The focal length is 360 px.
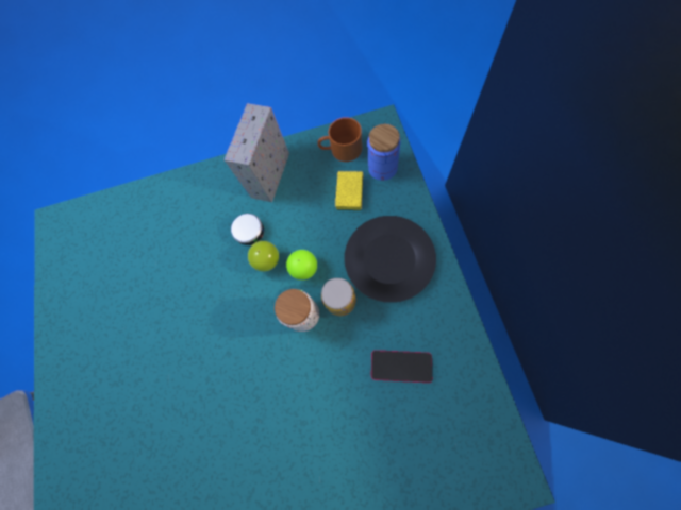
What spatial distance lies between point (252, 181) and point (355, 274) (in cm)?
35.9

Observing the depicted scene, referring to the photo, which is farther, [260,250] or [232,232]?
[232,232]

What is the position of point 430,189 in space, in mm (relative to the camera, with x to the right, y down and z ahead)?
(445, -324, 1759)

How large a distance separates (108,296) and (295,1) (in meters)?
2.149

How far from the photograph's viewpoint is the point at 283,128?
6.394ft

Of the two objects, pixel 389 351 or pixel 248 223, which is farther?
pixel 248 223

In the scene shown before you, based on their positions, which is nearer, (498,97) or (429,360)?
(429,360)

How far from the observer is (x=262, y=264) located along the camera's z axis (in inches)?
35.41

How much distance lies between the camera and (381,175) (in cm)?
98.1

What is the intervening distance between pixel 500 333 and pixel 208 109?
6.316 ft

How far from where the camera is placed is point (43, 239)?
105.2 cm

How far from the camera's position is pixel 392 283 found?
914mm

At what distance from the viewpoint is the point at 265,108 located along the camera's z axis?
87.6 cm

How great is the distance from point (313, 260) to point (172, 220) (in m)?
0.455

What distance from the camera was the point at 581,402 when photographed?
1.107 m

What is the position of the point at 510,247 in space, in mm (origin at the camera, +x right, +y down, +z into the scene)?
(607, -29, 1272)

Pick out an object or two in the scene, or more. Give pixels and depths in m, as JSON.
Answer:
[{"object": "phone", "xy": [401, 366], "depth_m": 0.847}, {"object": "jar", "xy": [338, 296], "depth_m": 0.816}, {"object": "box", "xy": [258, 152], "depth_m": 0.862}, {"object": "can", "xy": [247, 230], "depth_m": 0.963}]

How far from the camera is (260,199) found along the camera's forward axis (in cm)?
102.1
